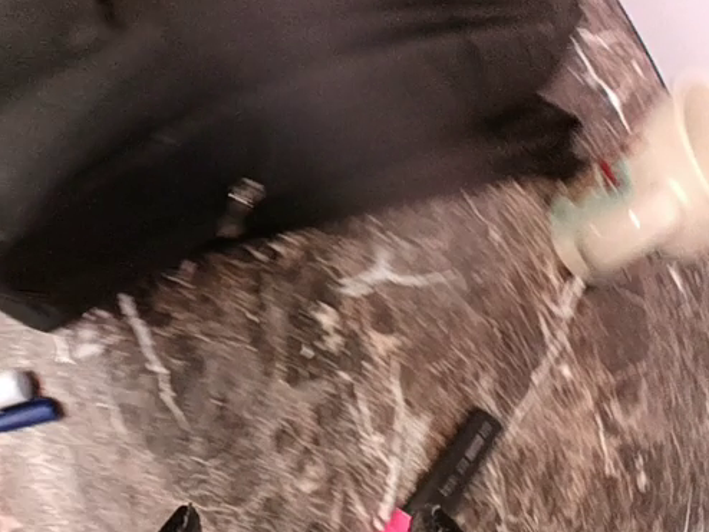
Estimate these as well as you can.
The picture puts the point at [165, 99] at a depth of 0.162 metres.
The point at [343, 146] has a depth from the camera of 0.227 metres.
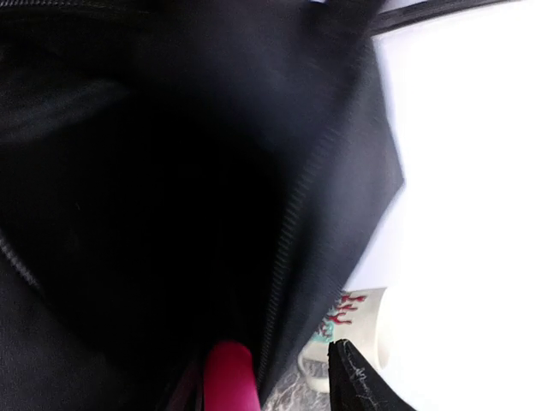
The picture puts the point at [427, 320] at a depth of 0.420 metres.
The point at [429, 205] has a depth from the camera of 0.437 metres.
